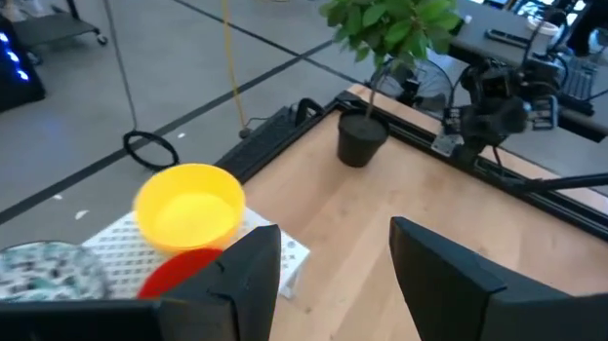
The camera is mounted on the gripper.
How far away from the viewer does pixel (517, 275) sit? (Unit: metres) No need to be exact.
0.07m
the camera and the yellow bowl at (188, 205) more than 0.2m apart?
yes
Measure the yellow bowl at (188, 205) to the red bowl at (169, 274), straight line. (Unit: metres) No need to be exact.
0.11m
From the camera, how far is the red bowl at (169, 274)? (Unit: metres) No need to be exact.
0.31m
